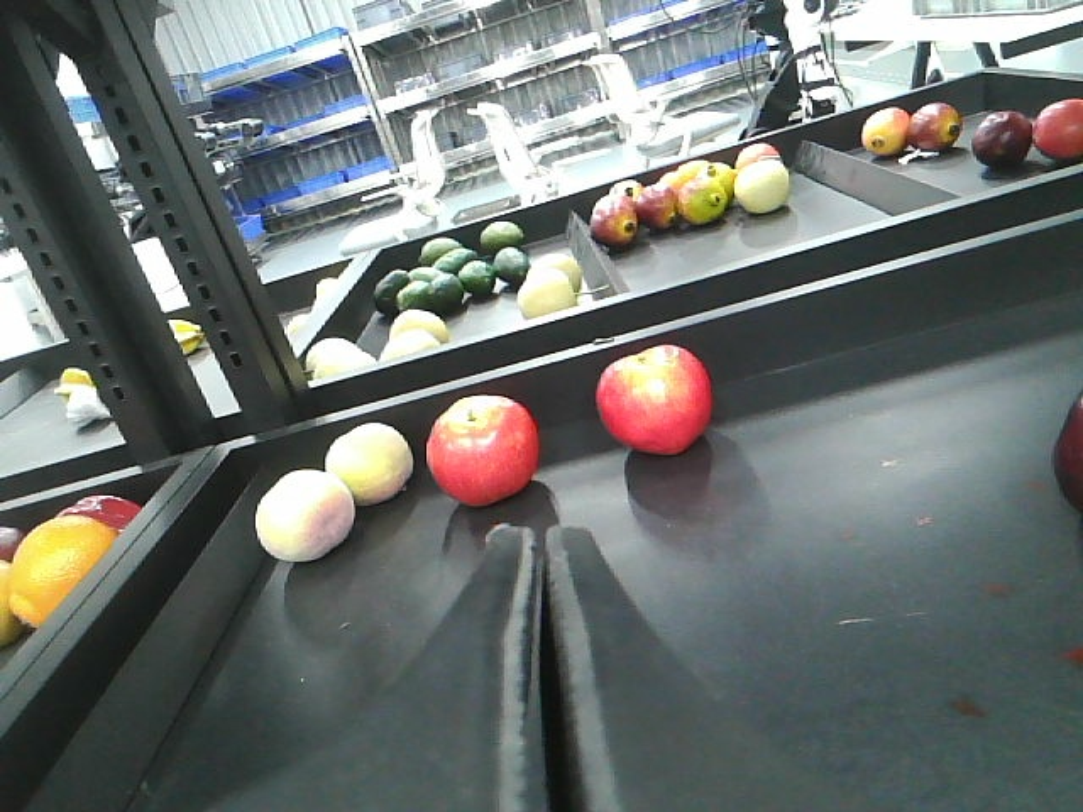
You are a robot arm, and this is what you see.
Width of the red apple located at (483, 447) greater than 6 cm? (Y/N)
Answer: Y
